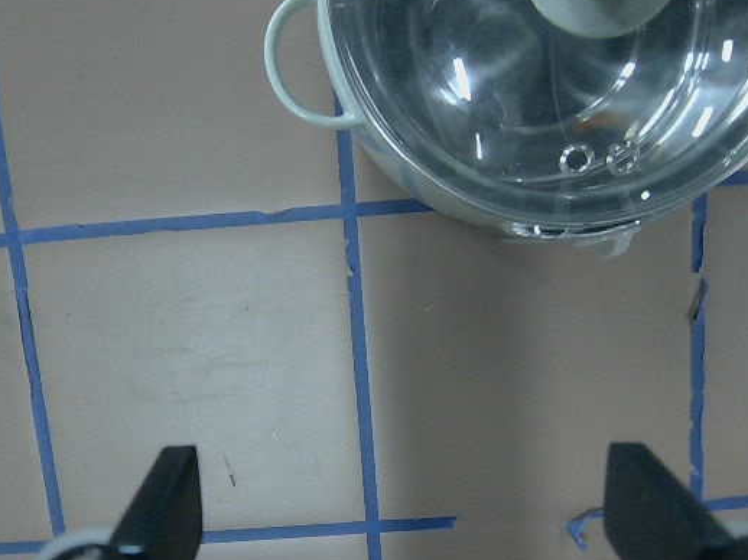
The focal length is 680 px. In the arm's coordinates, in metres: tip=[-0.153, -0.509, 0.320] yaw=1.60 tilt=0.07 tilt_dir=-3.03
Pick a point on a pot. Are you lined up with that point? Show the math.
Pot: pixel (545, 95)
Going straight down, the gripper lands at: (382, 290)
Error right in the picture ≈ 0.098 m
Error up in the picture ≈ 0.123 m
Picture right, in the arm's axes = (cos(yaw), sin(yaw)) = (cos(1.60), sin(1.60)) = (-0.029, 1.000)
Picture up, in the arm's axes = (-sin(yaw), cos(yaw)) = (-1.000, -0.029)
Move = error right × picture right + error up × picture up = 0.098 × (-0.029, 1.000) + 0.123 × (-1.000, -0.029) = (-0.126, 0.094) m
Goal = tip + move = (-0.153, -0.509) + (-0.126, 0.094) = (-0.279, -0.415) m
Length of the move = √((-0.126)² + 0.094²) = 0.157 m
Lined up (within 0.02 m)? 0.157 ≥ 0.02, so no
